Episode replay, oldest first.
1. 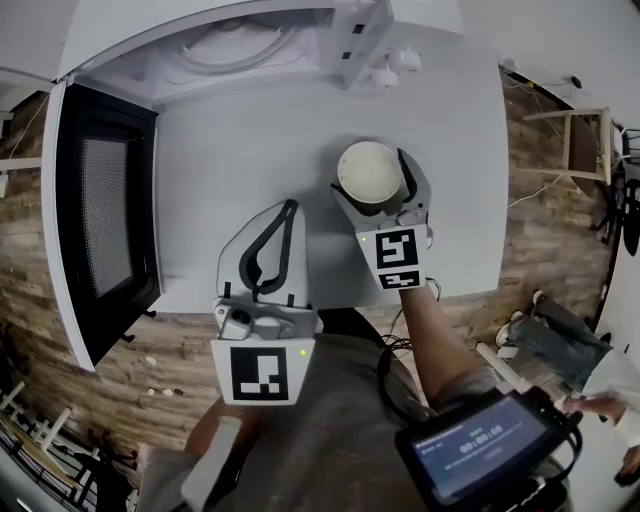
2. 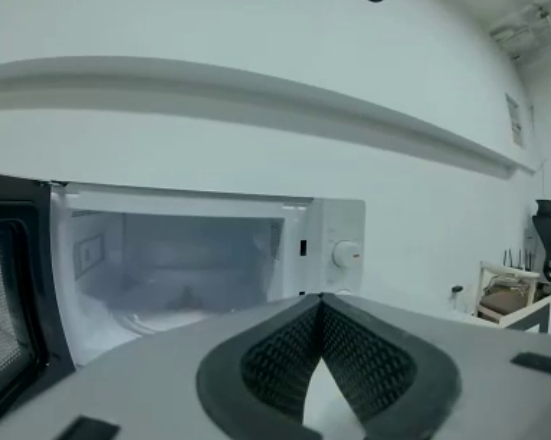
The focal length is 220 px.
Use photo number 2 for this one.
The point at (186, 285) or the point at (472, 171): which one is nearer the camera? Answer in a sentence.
I'd say the point at (186, 285).
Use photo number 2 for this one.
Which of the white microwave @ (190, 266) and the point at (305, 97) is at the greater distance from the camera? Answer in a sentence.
The point at (305, 97) is farther.
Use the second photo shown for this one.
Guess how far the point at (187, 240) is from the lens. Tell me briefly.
Looks like 20 inches.
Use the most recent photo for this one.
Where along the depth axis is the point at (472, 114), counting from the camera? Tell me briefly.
Somewhere near 38 inches.
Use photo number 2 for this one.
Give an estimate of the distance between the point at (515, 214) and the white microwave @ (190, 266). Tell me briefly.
~111 inches
